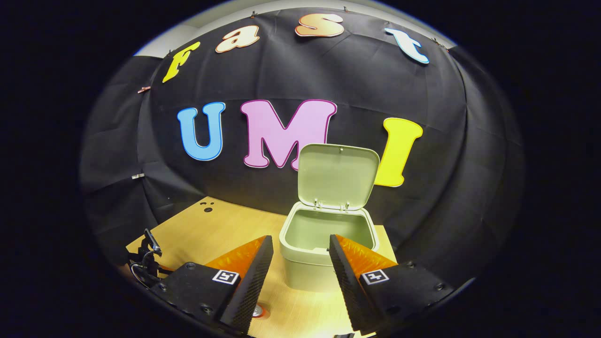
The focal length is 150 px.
For this image, determine the depth of the surface at (405,126).
Answer:
396 millimeters or so.
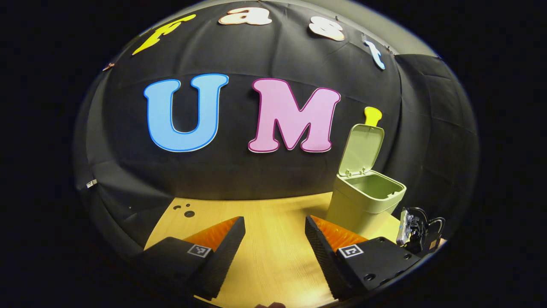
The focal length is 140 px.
For this image, determine the depth of the surface at (232,227).
Answer:
112 millimeters or so.
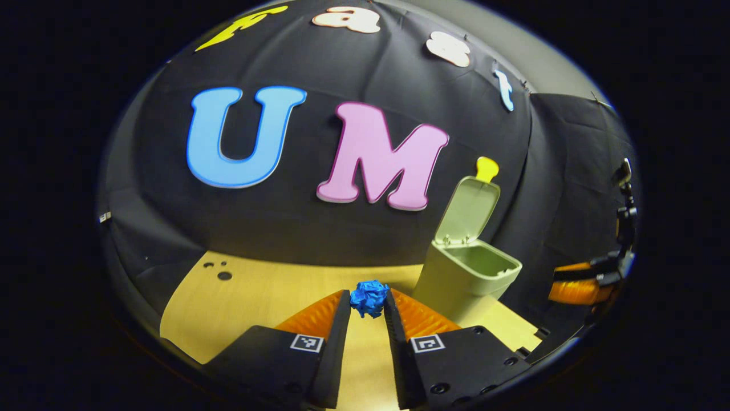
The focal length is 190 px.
For this image, determine the depth of the surface at (445,141).
Answer:
497 millimeters or so.
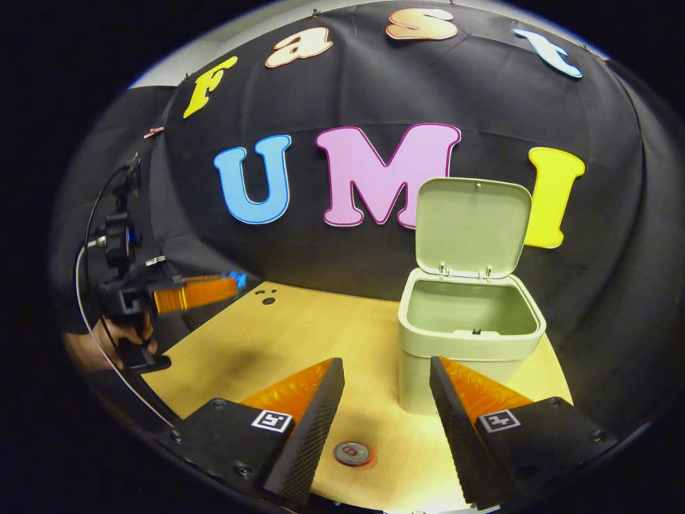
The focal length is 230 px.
For this image, determine the depth of the surface at (270,415).
Answer:
67 millimeters or so.
